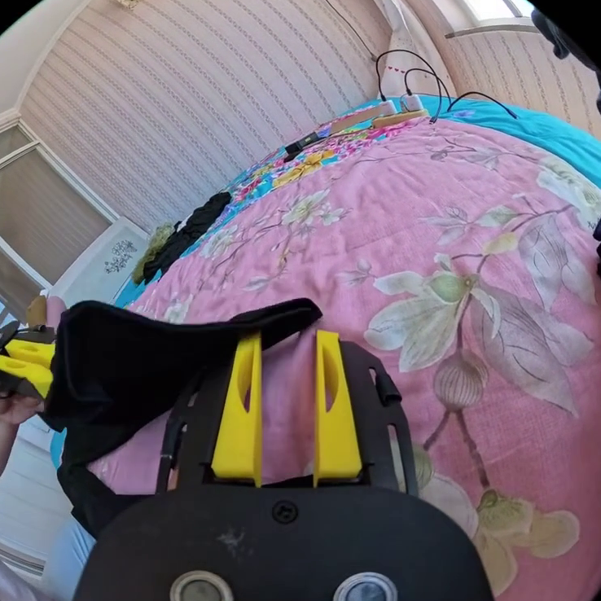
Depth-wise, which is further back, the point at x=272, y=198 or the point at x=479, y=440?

The point at x=272, y=198.

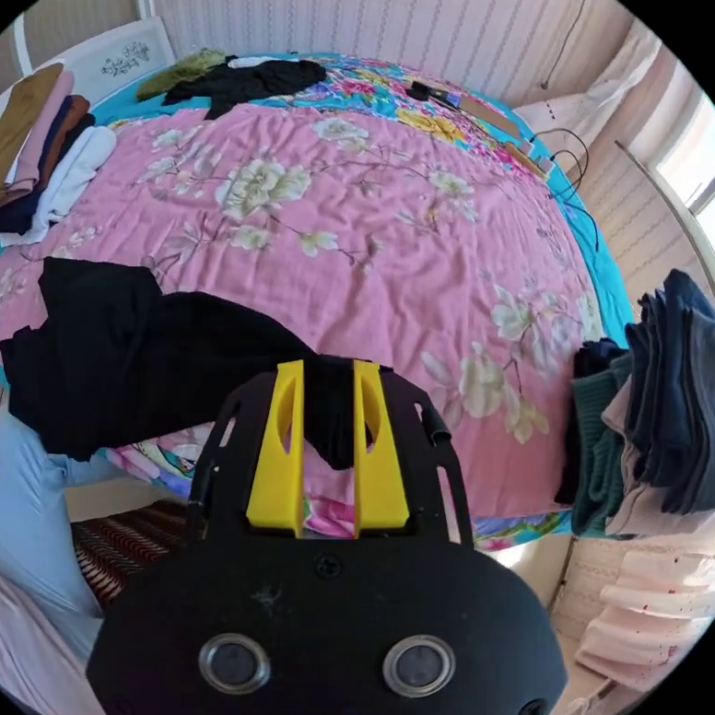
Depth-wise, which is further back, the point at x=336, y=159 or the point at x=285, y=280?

The point at x=336, y=159.

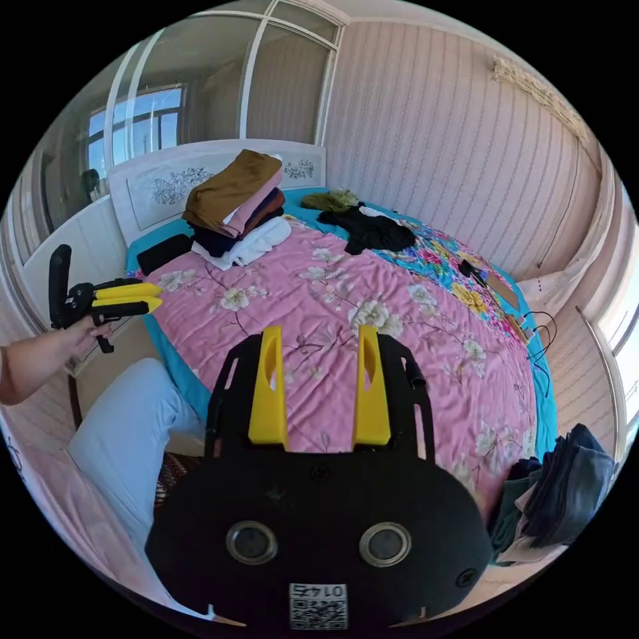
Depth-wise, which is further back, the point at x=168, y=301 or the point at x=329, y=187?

The point at x=329, y=187.

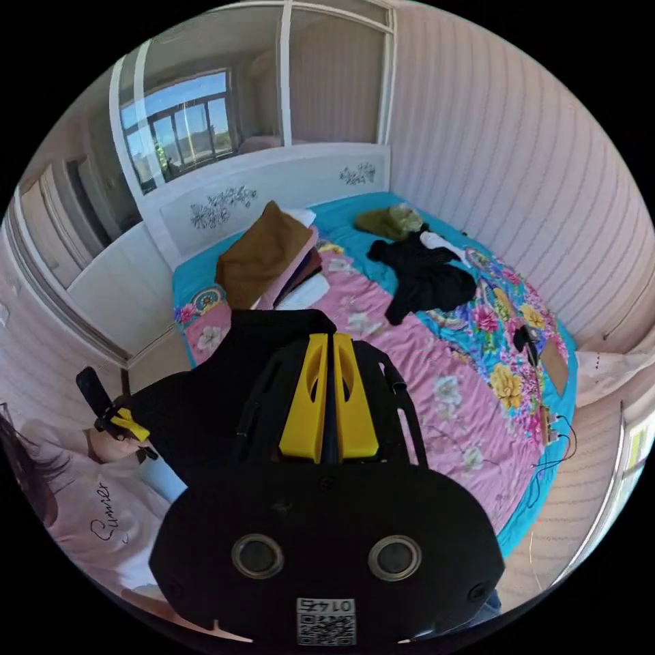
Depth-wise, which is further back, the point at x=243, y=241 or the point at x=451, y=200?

The point at x=451, y=200.

